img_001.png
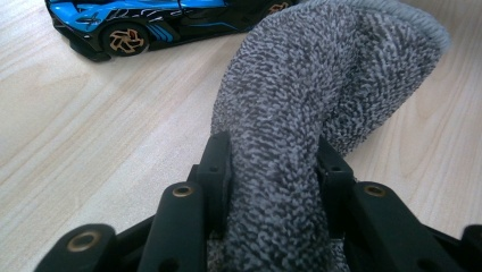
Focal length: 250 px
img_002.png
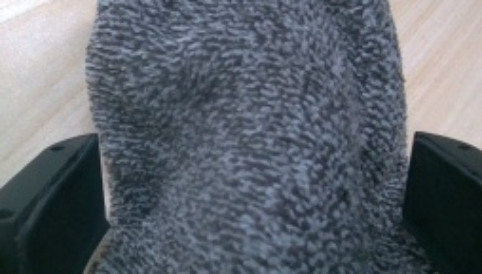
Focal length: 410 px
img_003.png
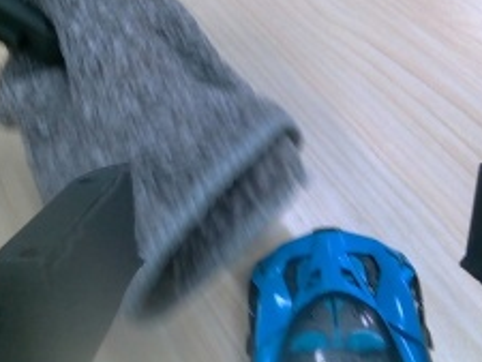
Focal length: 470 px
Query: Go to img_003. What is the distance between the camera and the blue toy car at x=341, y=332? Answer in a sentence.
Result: The blue toy car at x=341, y=332 appears at a camera distance of 16.8 centimeters.
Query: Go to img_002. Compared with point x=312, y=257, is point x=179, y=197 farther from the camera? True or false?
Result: true
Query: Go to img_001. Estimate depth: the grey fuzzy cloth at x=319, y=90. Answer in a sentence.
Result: The range from the camera to the grey fuzzy cloth at x=319, y=90 is 8.2 centimeters.
